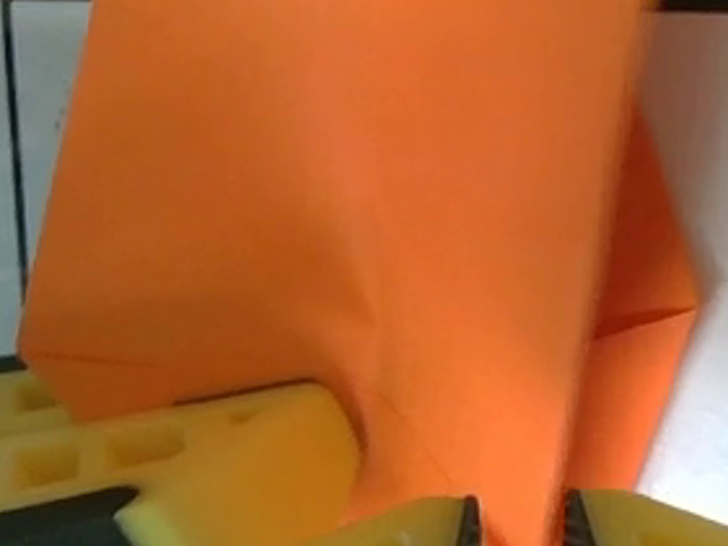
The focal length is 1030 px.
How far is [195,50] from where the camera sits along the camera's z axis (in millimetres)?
167

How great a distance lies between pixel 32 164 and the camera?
8.34 inches

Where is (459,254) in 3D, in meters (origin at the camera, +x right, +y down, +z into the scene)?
(0.013, -0.003, 0.140)

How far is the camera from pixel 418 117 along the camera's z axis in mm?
141

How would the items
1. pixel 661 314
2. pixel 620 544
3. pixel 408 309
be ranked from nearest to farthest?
1. pixel 620 544
2. pixel 661 314
3. pixel 408 309

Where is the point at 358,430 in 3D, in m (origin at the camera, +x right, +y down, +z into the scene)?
(0.000, 0.023, 0.154)

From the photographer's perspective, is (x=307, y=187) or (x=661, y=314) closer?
(x=661, y=314)

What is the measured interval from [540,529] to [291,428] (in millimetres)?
36

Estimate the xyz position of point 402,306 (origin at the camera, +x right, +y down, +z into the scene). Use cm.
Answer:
(0.6, 0.5, 15.0)

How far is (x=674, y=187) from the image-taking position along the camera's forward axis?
119mm

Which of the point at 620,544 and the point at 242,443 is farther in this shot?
the point at 242,443

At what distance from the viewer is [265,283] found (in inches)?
6.66

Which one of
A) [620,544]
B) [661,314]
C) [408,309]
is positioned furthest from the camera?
[408,309]

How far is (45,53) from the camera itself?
7.95 inches

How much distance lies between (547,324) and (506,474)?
0.91 inches

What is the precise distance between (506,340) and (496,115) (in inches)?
1.18

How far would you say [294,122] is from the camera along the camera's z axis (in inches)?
6.24

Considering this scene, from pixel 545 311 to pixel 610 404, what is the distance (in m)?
0.015

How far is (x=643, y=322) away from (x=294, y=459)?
0.052 metres

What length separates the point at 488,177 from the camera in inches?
5.29

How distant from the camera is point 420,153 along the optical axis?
0.142 meters

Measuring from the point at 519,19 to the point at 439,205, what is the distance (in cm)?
2.9

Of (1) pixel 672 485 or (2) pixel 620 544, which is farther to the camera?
(1) pixel 672 485
